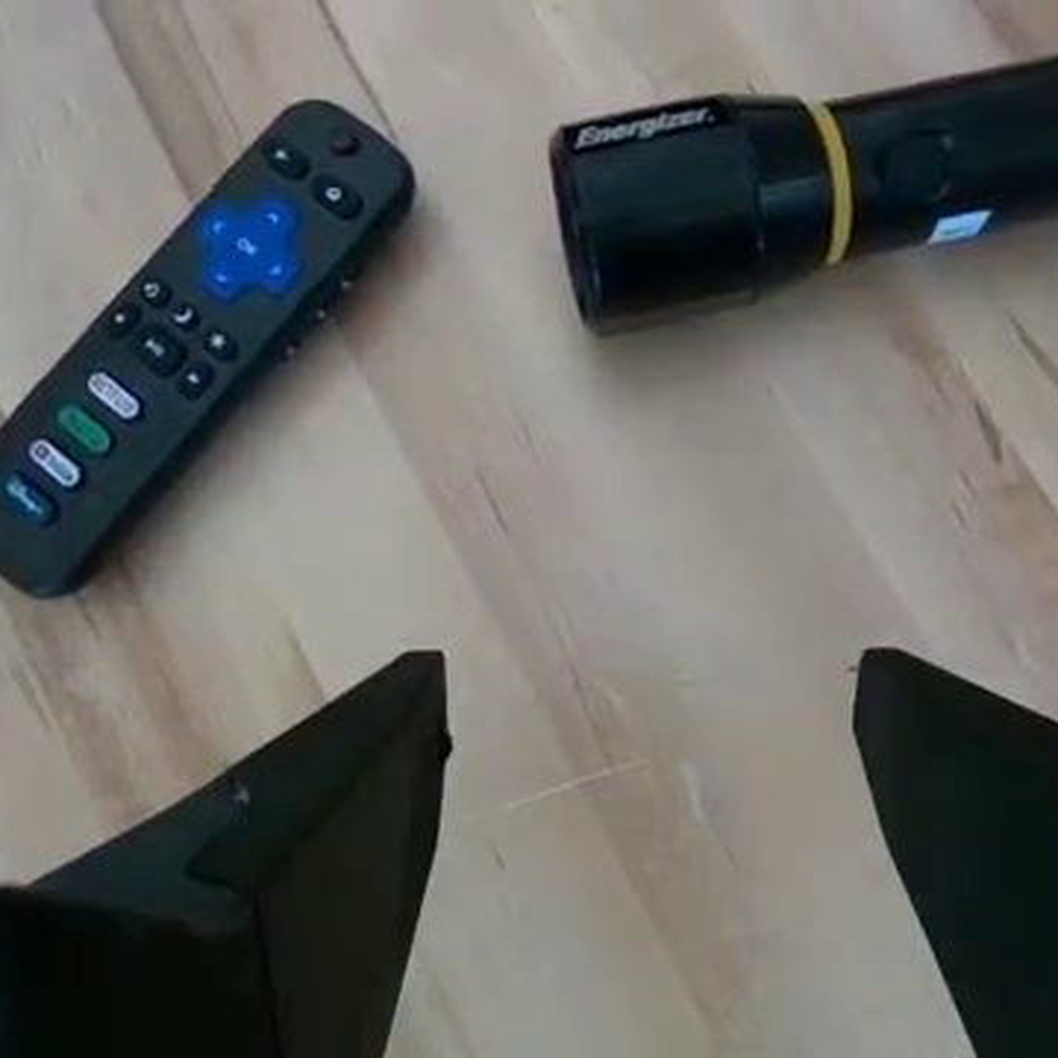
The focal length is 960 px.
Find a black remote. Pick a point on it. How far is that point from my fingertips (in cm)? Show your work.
Where the fingertips would meet: at (667, 695), depth ≈ 10.9 cm
Black remote: at (242, 280), depth ≈ 22.8 cm
Ahead = object depth − fingertip depth = 22.8 − 10.9 = 11.9 cm
Right of the fingertips ≈ -9.0 cm
Down from the fingertips ≈ -7.9 cm
Straight-line distance = √(ahead² + right² + down²) = √(11.9² + (-9.0)² + (-7.9)²) = 16.9 cm
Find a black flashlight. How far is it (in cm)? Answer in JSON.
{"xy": [727, 192], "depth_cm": 20.2}
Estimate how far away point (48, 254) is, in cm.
25.5
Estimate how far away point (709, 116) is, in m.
0.204
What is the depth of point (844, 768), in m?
0.221
